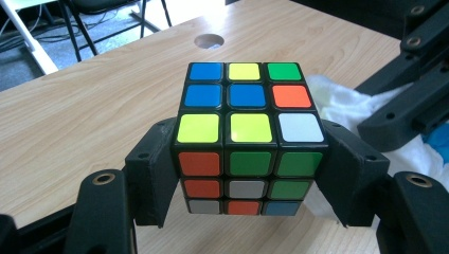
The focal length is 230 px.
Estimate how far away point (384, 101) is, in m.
0.098
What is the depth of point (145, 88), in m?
0.300
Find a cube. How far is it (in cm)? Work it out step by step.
Pixel: (249, 135)
Edge pixels: (173, 139), (326, 139)
Apparent size = 326 - 173 = 153 px
Real size ≈ 5.0 cm
Distance = focal length * real size / apparent size = 230 * 5.0 / 153 = 7.5 cm
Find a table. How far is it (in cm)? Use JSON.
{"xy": [79, 115], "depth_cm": 26.6}
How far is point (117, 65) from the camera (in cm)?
33.3
